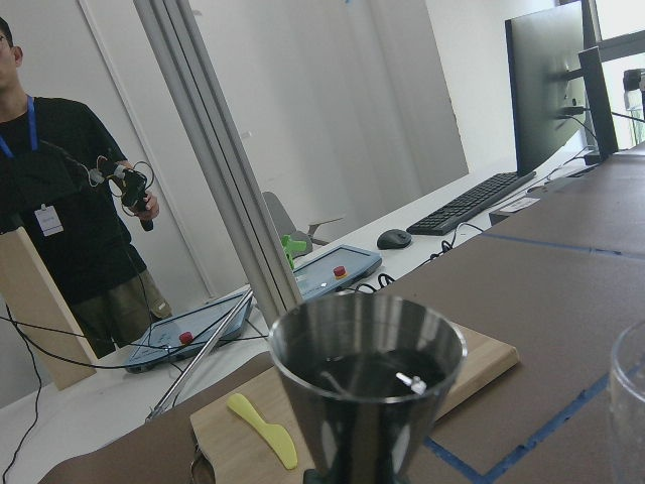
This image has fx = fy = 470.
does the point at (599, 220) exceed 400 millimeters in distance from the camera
Yes
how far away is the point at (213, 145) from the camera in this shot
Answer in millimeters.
618 millimeters
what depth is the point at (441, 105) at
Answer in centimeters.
234 centimeters
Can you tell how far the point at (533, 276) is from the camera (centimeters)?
65 centimeters
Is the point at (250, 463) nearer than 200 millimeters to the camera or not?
No
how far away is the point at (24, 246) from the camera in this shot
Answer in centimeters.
107 centimeters
